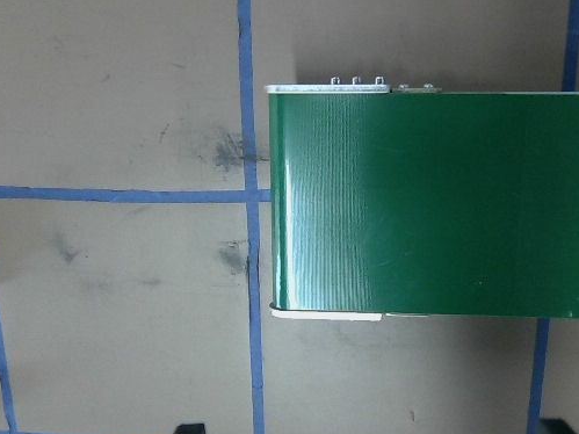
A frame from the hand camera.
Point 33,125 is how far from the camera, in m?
Looks like 0.461 m.
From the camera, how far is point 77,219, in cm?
47.2 cm.
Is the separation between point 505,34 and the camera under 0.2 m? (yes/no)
no
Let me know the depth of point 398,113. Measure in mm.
Point 398,113 sits about 344 mm away.
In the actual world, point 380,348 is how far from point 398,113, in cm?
Close to 21.0 cm.
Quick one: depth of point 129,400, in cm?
50.0 cm from the camera.
